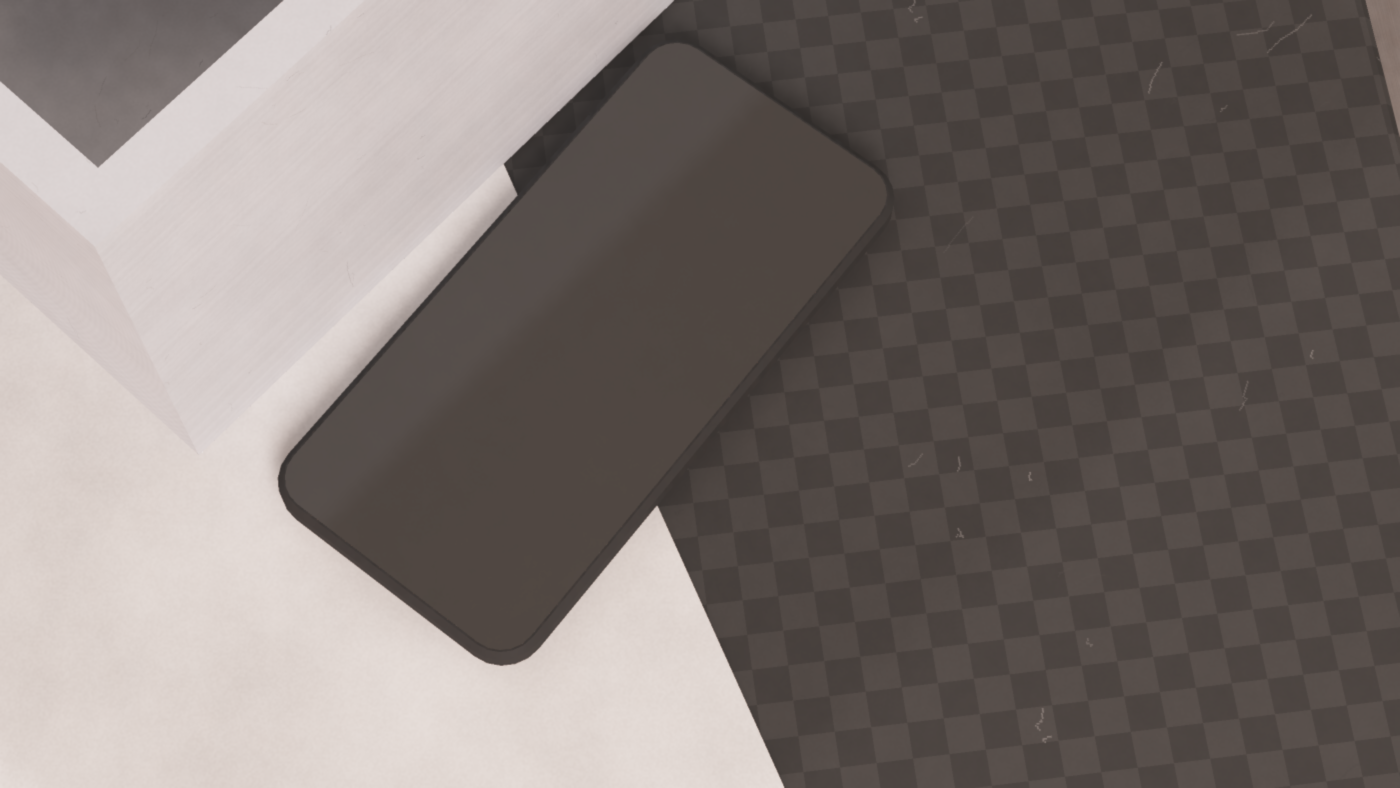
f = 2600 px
How far would I have to move to get from the phone at (585, 350) to pixel (590, 79) in a straight line, in m? Answer in a sentence.
A string stretched from the phone at (585, 350) to pixel (590, 79) would measure 0.079 m.

Estimate how far pixel (659, 445) lies from pixel (8, 755) in the physical scene. Use m. Answer in a sentence.
distance from pixel (8, 755) to pixel (659, 445) is roughly 0.167 m

Now find how far pixel (1309, 147) is from pixel (847, 631). Use m. Answer in a sentence.
Pixel (847, 631) and pixel (1309, 147) are 0.176 m apart.

What is the depth value of the phone at (585, 350), in m? Answer in a sentence.
From where the picture was taken, the phone at (585, 350) is about 0.630 m away.

Find the depth of pixel (8, 755). Use m. Answer in a sentence.
In camera coordinates, pixel (8, 755) has a depth of 0.601 m.

Is pixel (307, 221) less than 1 m away from where the picture was taken? (yes/no)
Yes.

